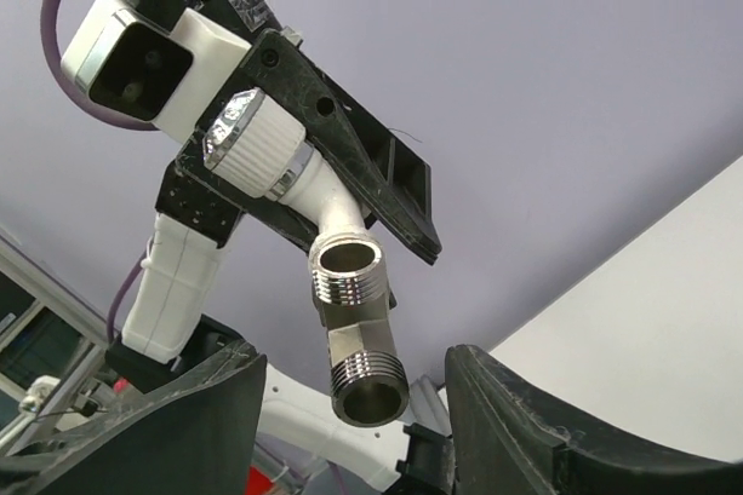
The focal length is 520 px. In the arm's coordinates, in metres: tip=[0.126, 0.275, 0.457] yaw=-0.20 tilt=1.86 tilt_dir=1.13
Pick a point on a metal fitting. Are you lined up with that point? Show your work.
Metal fitting: at (346, 259)
Where the gripper would land if lowered straight down: (353, 352)
Error right in the image ≈ 0.008 m
Error up in the image ≈ 0.028 m
Image right, in the arm's axes = (cos(yaw), sin(yaw)) = (cos(-0.20), sin(-0.20)) = (0.980, -0.199)
Image up, in the arm's axes = (-sin(yaw), cos(yaw)) = (0.199, 0.980)
Move = error right × image right + error up × image up = 0.008 × (0.980, -0.199) + 0.028 × (0.199, 0.980) = (0.013, 0.026) m
Goal = tip + move = (0.126, 0.275) + (0.013, 0.026) = (0.139, 0.301) m
Length of the move = √(0.013² + 0.026²) = 0.029 m
Lined up (within 0.02 m)? 0.029 ≥ 0.02, so no
